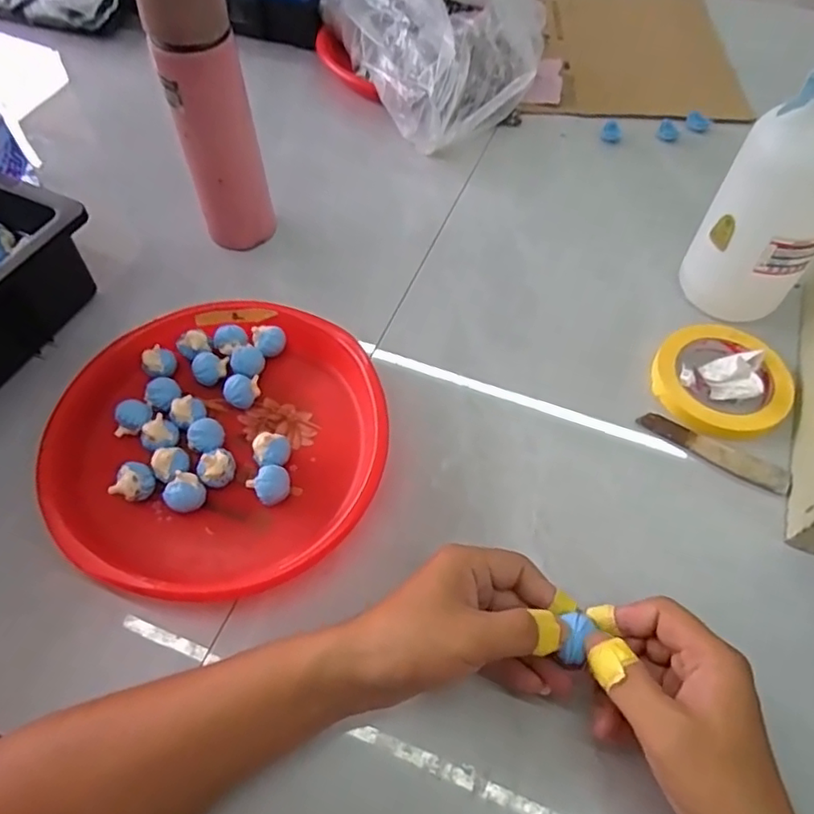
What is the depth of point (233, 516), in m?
0.46
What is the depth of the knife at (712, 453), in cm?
48.3
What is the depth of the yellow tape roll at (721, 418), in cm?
51.3
